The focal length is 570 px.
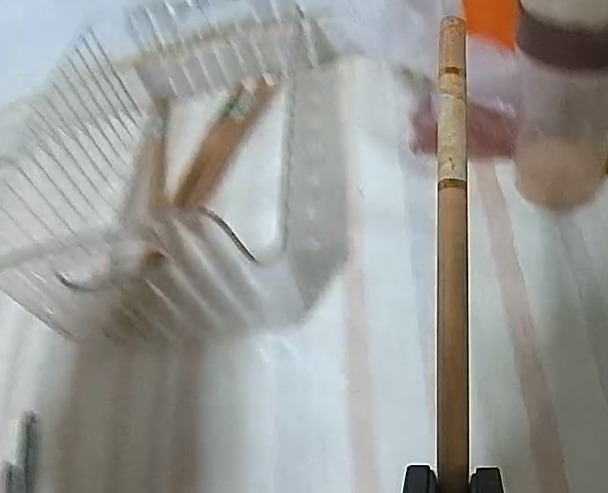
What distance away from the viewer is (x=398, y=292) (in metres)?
0.292

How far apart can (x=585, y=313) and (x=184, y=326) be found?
0.664ft

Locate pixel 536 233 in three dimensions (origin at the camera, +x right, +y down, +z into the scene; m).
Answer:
(0.123, -0.009, 0.290)

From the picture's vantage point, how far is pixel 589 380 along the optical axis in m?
0.236

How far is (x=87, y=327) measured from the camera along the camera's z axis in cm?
29.6

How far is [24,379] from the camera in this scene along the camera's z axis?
333 mm

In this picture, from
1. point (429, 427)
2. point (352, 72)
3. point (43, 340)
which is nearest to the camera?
point (429, 427)

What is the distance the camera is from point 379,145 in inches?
14.07

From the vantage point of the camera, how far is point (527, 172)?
0.954ft

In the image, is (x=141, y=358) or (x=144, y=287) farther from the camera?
(x=141, y=358)

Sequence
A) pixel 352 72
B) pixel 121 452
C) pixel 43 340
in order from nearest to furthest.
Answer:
pixel 121 452 < pixel 43 340 < pixel 352 72

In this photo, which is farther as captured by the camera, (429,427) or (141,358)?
(141,358)

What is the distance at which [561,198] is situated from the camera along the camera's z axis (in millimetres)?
286

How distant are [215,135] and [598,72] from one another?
26.6 cm

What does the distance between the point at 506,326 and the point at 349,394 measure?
0.083 meters

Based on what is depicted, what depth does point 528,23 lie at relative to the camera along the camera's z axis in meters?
0.223

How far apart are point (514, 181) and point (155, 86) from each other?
29.1 centimetres

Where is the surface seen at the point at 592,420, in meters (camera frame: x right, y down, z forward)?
(0.127, 0.077, 0.224)

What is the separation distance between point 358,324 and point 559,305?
0.102m

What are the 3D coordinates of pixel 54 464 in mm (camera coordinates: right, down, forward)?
(-150, 114, 291)

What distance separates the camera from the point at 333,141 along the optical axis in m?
0.370

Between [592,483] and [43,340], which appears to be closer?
[592,483]

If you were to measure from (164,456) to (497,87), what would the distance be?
0.265 meters
